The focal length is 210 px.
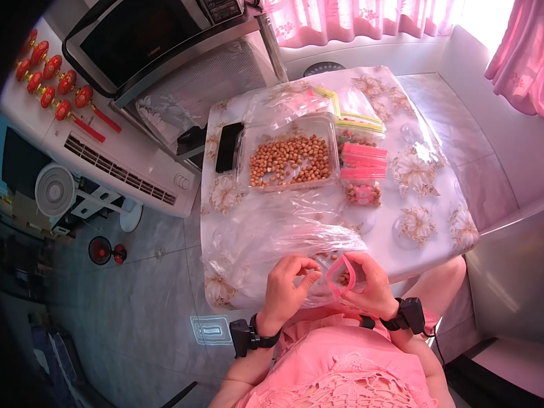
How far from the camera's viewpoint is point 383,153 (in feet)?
1.23

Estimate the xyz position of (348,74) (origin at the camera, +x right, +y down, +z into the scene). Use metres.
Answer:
(0.229, -0.411, 0.533)

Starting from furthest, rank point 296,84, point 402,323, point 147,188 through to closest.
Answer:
point 147,188, point 296,84, point 402,323

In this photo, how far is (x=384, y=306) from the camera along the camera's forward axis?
293mm

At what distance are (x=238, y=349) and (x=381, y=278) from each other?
0.895 feet

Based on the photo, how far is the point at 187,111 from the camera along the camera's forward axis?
0.62 metres

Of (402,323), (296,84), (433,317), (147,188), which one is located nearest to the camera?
(402,323)

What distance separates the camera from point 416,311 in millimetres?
252

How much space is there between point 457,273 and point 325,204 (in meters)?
0.40

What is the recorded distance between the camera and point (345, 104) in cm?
47.6

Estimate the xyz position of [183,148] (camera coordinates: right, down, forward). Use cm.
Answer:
(-40.9, -24.8, 86.7)

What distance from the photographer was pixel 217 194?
52.5cm

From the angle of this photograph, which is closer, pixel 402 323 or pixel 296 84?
pixel 402 323

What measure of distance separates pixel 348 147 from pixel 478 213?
989mm

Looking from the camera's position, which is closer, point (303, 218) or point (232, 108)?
point (303, 218)

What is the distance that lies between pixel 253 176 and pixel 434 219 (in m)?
0.43

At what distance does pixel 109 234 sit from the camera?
153.1 centimetres

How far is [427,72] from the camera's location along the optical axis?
3.450 feet

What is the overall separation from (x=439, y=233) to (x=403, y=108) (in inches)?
13.70

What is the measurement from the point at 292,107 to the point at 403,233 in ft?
1.19

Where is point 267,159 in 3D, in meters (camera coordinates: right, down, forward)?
(-0.013, -0.107, 0.496)

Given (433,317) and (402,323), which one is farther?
(433,317)

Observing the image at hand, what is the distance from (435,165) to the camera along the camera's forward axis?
14.81 inches
